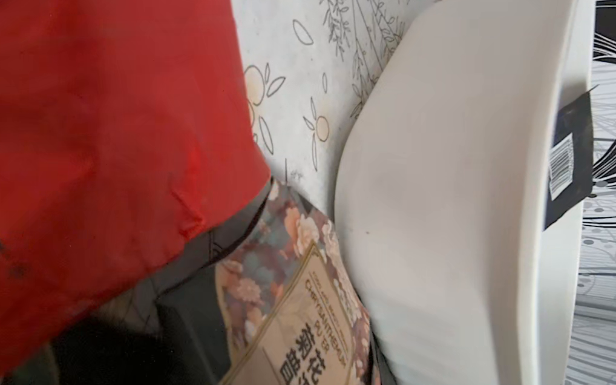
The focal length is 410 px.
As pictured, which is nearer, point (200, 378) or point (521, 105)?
point (200, 378)

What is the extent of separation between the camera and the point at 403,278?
0.442ft

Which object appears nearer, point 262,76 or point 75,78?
point 75,78

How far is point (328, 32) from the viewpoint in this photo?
0.470 ft

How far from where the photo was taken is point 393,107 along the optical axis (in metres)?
0.151

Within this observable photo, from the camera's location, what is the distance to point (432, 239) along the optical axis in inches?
4.84

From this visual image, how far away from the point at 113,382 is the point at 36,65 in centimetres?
5.9

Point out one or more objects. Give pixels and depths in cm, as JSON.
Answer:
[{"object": "floral packet", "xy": [299, 358], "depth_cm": 9.9}]

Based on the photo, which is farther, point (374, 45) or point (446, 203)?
point (374, 45)

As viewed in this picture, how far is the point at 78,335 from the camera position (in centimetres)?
7.0

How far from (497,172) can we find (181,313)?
0.085m

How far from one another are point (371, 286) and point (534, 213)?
5.8cm

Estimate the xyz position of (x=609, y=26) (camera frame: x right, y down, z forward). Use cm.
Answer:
(30.0, -15.4, 46.9)

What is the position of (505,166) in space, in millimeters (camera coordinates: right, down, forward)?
(49, -6, 111)

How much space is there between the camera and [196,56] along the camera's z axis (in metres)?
0.066

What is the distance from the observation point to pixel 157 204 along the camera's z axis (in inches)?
2.33

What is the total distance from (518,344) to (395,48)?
124 millimetres

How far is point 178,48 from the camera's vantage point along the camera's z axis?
0.062m
